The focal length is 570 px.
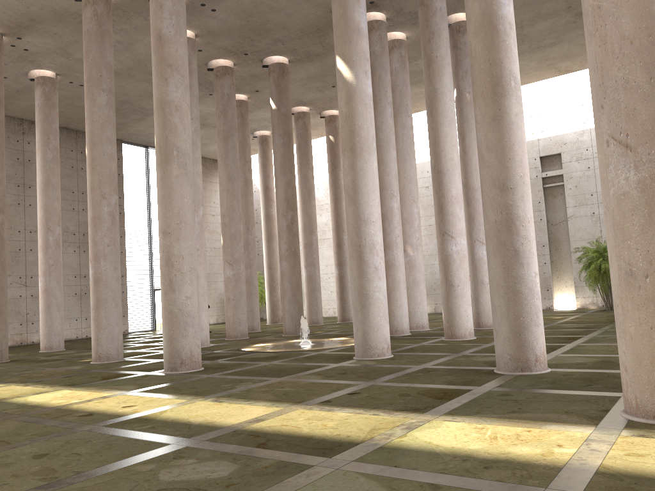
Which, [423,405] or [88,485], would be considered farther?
[423,405]

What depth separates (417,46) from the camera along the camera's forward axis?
2136 cm

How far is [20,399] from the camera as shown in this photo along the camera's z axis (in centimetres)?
969

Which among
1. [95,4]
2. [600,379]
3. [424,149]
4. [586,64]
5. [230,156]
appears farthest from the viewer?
[424,149]

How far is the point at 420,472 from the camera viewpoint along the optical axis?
178 inches

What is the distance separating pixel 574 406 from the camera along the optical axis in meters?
6.47

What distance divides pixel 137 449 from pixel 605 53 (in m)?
6.36

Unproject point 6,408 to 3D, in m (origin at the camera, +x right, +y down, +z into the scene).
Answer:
(-5.01, 2.54, 8.87)

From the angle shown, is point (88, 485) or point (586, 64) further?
point (586, 64)

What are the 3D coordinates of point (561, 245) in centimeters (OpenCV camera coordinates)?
(1109, 2, 2683)

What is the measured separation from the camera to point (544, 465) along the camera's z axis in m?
4.51

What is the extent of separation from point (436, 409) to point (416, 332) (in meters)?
11.8

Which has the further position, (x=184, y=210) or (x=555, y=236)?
(x=555, y=236)

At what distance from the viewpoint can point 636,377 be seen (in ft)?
18.7

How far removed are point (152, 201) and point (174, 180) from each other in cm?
2143

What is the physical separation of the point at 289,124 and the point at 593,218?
14.7 m

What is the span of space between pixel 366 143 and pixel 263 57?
1068 cm

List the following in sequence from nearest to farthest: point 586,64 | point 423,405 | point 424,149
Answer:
point 423,405 < point 586,64 < point 424,149

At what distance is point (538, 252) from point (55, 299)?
21.2 metres

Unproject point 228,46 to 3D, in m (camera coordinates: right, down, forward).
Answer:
(-3.57, -7.14, 20.33)

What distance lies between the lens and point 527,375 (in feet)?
28.9

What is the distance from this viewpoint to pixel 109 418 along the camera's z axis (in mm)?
7531

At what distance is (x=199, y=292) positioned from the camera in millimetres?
18244
